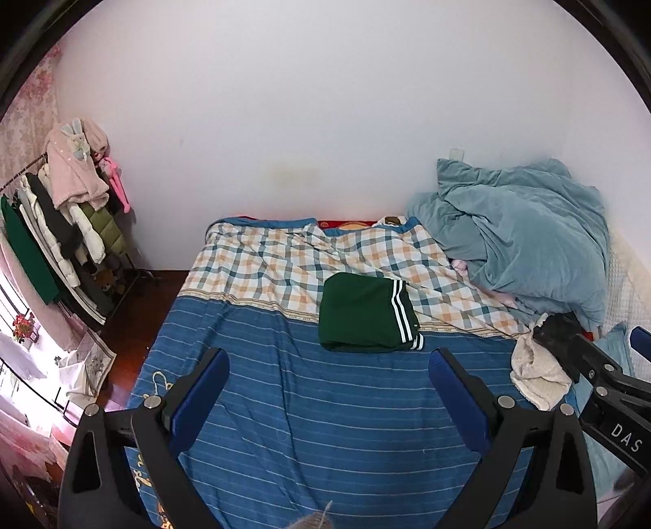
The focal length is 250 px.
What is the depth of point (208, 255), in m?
1.049
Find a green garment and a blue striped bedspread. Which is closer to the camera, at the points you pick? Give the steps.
Green garment: at (365, 313), depth ≈ 76.2 cm
Blue striped bedspread: at (306, 425), depth ≈ 57.0 cm
Depths: 57.0 < 76.2
Answer: blue striped bedspread
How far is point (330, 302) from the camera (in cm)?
80.0
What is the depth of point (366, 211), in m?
1.222
